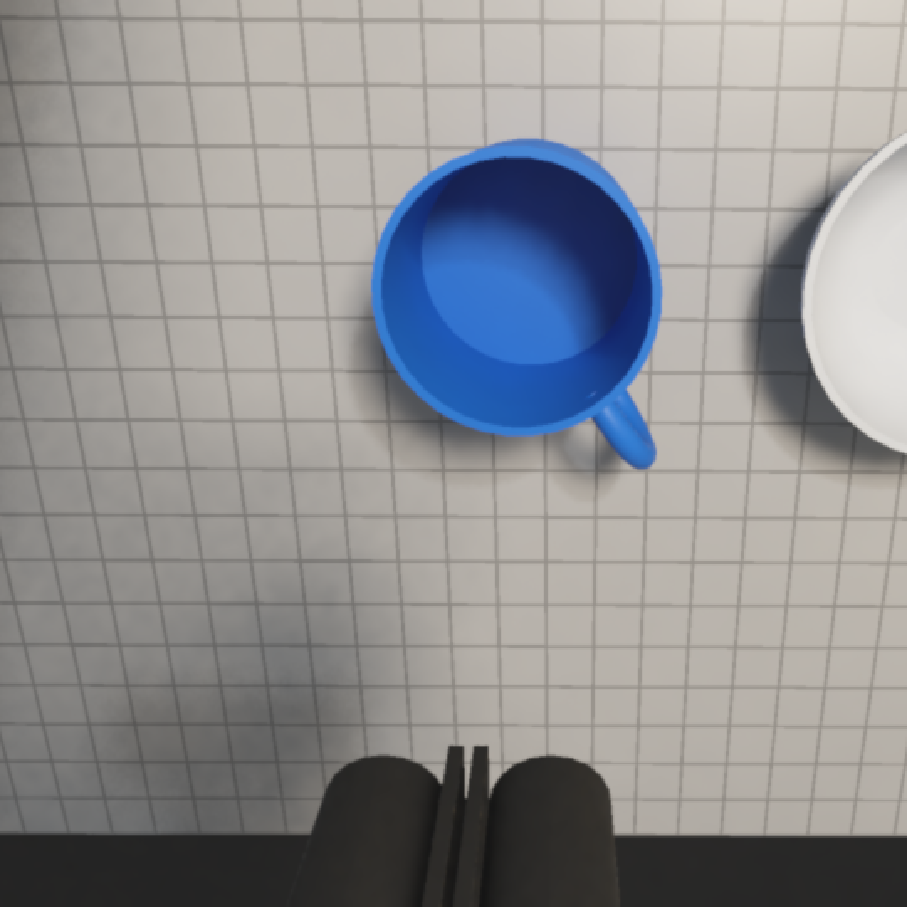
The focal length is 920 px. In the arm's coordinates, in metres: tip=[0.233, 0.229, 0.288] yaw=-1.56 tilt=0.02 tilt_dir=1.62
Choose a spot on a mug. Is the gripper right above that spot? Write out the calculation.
Mug: pixel (521, 294)
Spot straight below the gripper: (546, 309)
Offset right in the picture: about -0.010 m
Offset up in the picture: about 0.006 m
Picture right, in the arm's axes = (cos(yaw), sin(yaw)) = (cos(-1.56), sin(-1.56)) = (0.011, -1.000)
Picture up, in the arm's axes = (-sin(yaw), cos(yaw)) = (1.000, 0.011)
Move = offset right * picture right + offset up * picture up = -0.010 * (0.011, -1.000) + 0.006 * (1.000, 0.011) = (0.006, 0.010) m
Goal = tip + move = (0.233, 0.229) + (0.006, 0.010) = (0.239, 0.239) m
Distance to move = sqrt(0.006^2 + 0.010^2) = 0.012 m
Lined up (within 0.02 m)? 0.012 < 0.02, so yes
